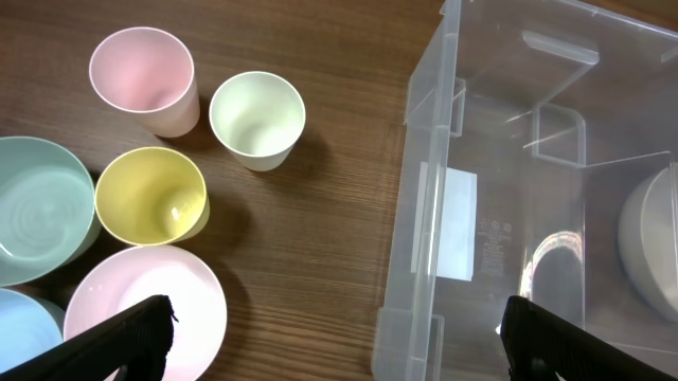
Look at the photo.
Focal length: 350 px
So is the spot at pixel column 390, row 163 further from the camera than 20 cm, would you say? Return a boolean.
True
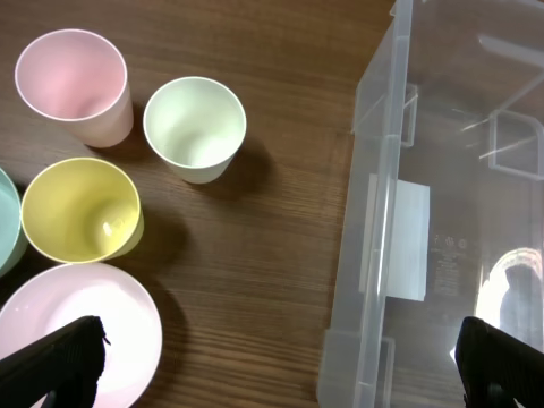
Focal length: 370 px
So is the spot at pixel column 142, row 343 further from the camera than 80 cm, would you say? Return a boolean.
False
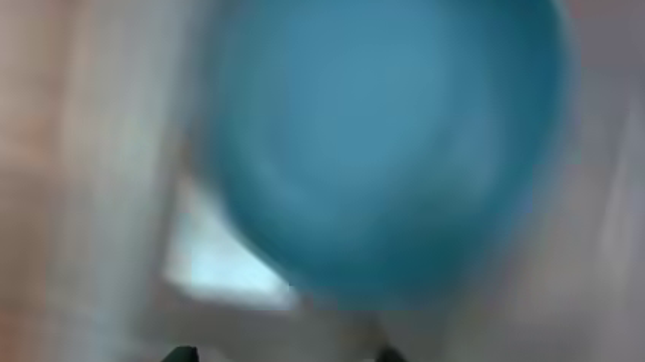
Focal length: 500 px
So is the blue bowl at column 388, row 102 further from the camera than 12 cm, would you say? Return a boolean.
True
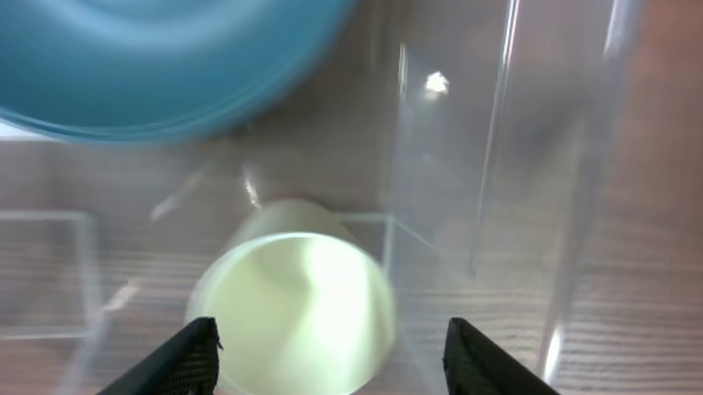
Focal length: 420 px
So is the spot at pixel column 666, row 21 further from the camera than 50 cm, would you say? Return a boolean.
False
